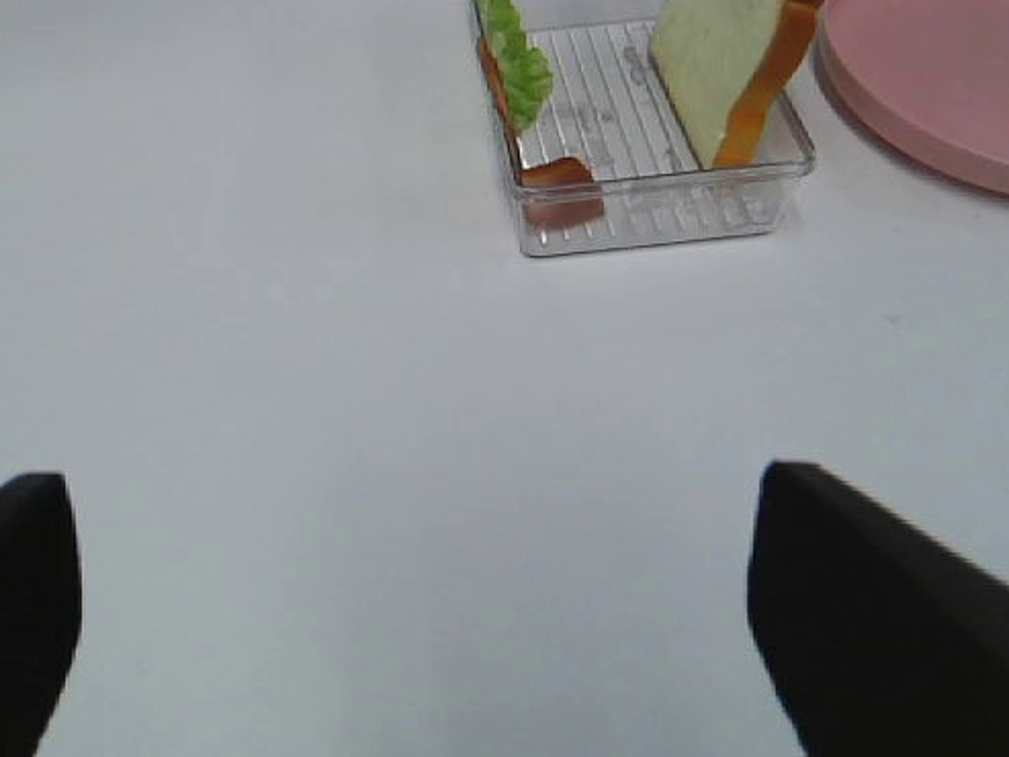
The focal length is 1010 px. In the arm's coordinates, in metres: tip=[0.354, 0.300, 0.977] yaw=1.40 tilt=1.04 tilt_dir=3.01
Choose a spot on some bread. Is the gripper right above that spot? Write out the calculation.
Bread: pixel (735, 25)
Going straight down, the gripper lands: below the picture
Error right in the picture: about 0.142 m
Error up in the picture: about 0.328 m
Picture right, in the arm's axes = (cos(yaw), sin(yaw)) = (cos(1.40), sin(1.40)) = (0.170, 0.985)
Picture up, in the arm's axes = (-sin(yaw), cos(yaw)) = (-0.985, 0.170)
Move = error right * picture right + error up * picture up = 0.142 * (0.170, 0.985) + 0.328 * (-0.985, 0.170) = (-0.299, 0.196) m
Goal = tip + move = (0.354, 0.300) + (-0.299, 0.196) = (0.055, 0.496) m
Distance to move = sqrt((-0.299)^2 + 0.196^2) = 0.358 m
Lined up (within 0.02 m)? 0.358 >= 0.02, so no
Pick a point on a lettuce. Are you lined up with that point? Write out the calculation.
Lettuce: pixel (527, 76)
Going straight down, the gripper lands: below the picture
Error right in the picture: about 0.049 m
Error up in the picture: about 0.331 m
Picture right, in the arm's axes = (cos(yaw), sin(yaw)) = (cos(1.40), sin(1.40)) = (0.170, 0.985)
Picture up, in the arm's axes = (-sin(yaw), cos(yaw)) = (-0.985, 0.170)
Move = error right * picture right + error up * picture up = 0.049 * (0.170, 0.985) + 0.331 * (-0.985, 0.170) = (-0.318, 0.105) m
Goal = tip + move = (0.354, 0.300) + (-0.318, 0.105) = (0.036, 0.405) m
Distance to move = sqrt((-0.318)^2 + 0.105^2) = 0.335 m
Lined up (within 0.02 m)? 0.335 >= 0.02, so no
